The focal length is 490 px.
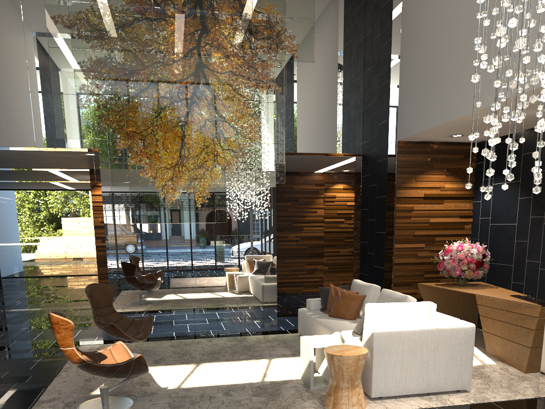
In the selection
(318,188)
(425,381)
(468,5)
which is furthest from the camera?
(318,188)

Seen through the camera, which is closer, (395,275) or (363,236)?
(395,275)

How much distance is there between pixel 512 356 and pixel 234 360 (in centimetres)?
322

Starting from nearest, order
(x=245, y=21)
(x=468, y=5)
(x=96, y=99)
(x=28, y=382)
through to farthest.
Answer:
(x=28, y=382)
(x=468, y=5)
(x=96, y=99)
(x=245, y=21)

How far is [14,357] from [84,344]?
909 millimetres

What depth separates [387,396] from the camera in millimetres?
4299

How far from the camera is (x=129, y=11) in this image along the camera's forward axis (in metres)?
7.27

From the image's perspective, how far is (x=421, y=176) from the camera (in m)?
7.55

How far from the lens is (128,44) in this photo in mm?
7245

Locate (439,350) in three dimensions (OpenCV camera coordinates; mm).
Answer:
(1555, 1329, 4330)

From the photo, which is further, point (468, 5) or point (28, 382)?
point (468, 5)

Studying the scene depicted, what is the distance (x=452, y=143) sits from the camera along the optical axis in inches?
301

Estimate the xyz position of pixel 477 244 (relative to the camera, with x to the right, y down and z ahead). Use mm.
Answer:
(3145, 604, 7492)

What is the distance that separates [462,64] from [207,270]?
474 cm

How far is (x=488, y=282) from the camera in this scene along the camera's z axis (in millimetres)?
7139

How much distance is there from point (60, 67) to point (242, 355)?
177 inches

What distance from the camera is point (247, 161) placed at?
7.50m

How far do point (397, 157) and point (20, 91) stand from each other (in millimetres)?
5645

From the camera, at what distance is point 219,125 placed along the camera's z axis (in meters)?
7.44

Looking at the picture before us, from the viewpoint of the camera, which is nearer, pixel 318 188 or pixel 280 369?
pixel 280 369

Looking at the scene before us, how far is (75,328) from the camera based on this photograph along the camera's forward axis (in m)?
7.67

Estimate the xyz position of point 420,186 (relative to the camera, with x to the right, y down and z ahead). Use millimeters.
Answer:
(2212, -254, 7530)

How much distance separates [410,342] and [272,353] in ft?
7.14
